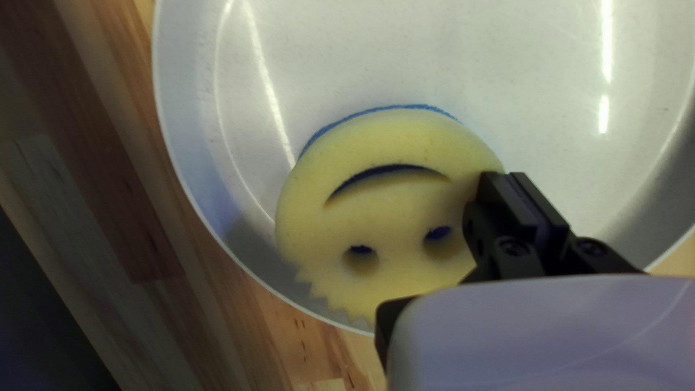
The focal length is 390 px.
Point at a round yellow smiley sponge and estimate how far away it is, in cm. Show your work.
Location: (391, 203)
Edge pixels: (328, 303), (448, 116)
Apparent size = √((448 − 328)² + (303 − 116)²) = 222 px
Actual size ≈ 9.9 cm
Distance from the camera = focal length × actual size / apparent size = 390 × 9.9 / 222 = 17.4 cm
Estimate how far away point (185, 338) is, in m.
0.25
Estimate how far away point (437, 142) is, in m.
0.15
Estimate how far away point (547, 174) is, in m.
0.19
